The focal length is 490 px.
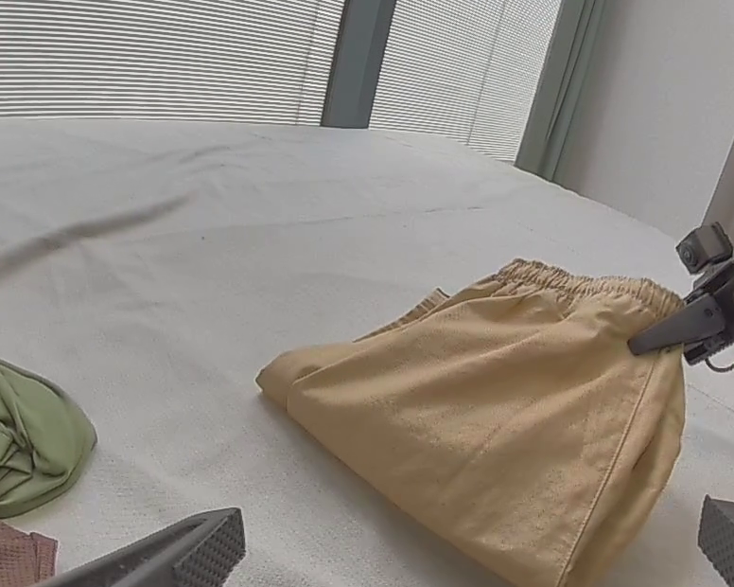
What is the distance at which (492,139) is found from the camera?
6.687 feet

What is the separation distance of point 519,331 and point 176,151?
30.46 inches

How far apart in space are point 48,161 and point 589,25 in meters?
2.039

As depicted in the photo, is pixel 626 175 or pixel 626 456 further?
pixel 626 175

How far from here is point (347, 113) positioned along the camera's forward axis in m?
1.528

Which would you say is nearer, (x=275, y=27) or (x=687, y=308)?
(x=687, y=308)

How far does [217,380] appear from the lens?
364mm

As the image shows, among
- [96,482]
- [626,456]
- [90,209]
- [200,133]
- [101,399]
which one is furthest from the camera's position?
[200,133]

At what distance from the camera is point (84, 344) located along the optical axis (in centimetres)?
36.3

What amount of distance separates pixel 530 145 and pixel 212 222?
70.35 inches

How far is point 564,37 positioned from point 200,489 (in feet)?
7.104

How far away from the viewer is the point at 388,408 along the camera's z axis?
0.975 feet

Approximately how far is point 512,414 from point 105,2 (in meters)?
1.241

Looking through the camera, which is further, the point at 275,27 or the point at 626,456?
the point at 275,27

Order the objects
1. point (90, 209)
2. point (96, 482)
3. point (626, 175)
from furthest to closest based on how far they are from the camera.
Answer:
point (626, 175) → point (90, 209) → point (96, 482)

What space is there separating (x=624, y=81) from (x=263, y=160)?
5.665ft

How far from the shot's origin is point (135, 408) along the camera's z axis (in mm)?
322

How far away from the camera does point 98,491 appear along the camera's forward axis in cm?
26.0

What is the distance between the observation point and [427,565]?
0.256 metres

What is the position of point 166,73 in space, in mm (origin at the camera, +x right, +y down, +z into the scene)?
(-529, -551, 1171)

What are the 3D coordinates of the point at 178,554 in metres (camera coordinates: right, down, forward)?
(-0.034, 0.045, 0.080)

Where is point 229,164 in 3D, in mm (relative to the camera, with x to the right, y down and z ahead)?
(-250, -227, 859)

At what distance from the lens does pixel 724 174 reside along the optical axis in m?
1.666
